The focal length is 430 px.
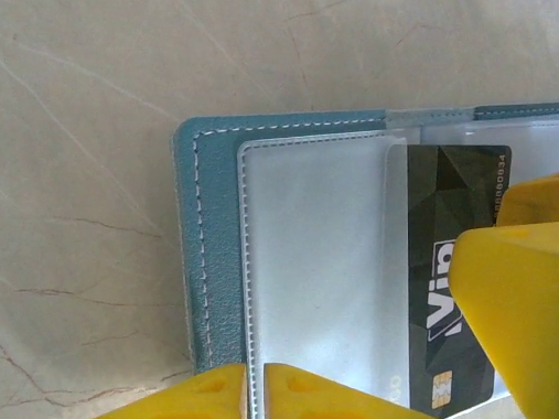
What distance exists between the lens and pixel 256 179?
3.95 inches

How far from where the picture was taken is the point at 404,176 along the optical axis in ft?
0.398

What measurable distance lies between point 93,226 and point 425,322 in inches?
3.78

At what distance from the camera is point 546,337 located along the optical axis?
76 mm

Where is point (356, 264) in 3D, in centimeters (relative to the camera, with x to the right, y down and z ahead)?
(2.1, 1.5, 11.8)

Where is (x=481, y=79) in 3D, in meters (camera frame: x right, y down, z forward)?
(0.064, -0.041, 0.142)

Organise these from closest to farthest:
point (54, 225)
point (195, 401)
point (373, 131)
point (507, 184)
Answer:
point (195, 401) → point (54, 225) → point (373, 131) → point (507, 184)

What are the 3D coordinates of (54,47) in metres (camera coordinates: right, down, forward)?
(-0.047, -0.034, 0.087)

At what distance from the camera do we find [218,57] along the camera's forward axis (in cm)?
10.3

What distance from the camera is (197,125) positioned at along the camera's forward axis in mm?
92

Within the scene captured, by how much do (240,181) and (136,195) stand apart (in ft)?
0.081

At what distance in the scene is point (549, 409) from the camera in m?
0.076

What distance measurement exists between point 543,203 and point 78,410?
138 mm

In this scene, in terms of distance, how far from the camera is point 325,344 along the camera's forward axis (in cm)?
11.6

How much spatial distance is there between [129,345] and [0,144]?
0.175 feet

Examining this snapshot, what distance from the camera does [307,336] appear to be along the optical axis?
11.3cm

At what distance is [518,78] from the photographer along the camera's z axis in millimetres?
149

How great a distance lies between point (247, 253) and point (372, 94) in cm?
5.9

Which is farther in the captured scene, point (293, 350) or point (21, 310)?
point (293, 350)

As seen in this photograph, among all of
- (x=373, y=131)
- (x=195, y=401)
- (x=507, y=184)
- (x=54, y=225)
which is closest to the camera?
(x=195, y=401)

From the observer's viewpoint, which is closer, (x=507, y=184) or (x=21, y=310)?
(x=21, y=310)

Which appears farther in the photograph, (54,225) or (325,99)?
(325,99)

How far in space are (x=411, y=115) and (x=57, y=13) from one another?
0.300 ft
